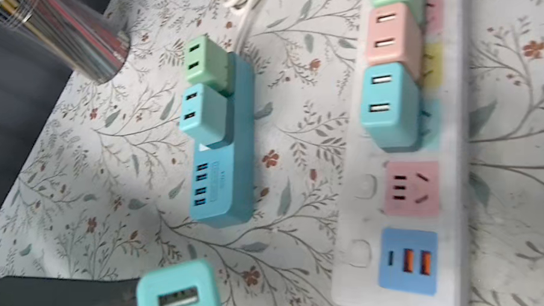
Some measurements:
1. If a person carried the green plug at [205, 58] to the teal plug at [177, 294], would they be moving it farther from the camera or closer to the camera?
Closer.
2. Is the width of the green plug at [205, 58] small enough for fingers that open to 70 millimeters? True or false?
True.
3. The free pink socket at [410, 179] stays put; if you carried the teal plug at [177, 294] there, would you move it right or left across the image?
Right.
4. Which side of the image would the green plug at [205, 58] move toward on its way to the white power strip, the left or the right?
Right.
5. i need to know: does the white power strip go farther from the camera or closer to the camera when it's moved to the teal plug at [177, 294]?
Closer.
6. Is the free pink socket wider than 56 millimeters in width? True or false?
False.
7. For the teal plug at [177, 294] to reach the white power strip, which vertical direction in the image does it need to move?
Up.
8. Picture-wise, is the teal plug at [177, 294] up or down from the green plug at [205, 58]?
Down.
